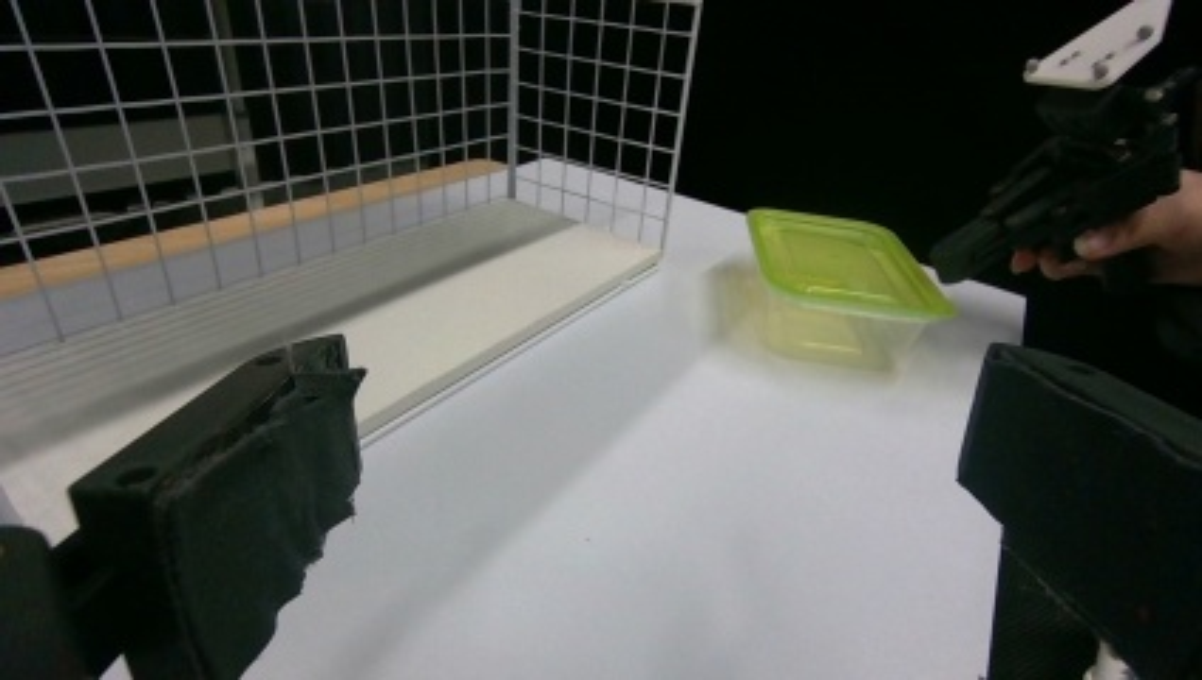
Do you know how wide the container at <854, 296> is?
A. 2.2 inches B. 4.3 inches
B. 4.3 inches
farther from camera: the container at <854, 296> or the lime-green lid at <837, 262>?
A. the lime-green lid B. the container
A. the lime-green lid
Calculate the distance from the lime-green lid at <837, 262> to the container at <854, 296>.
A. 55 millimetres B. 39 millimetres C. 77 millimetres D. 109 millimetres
C. 77 millimetres
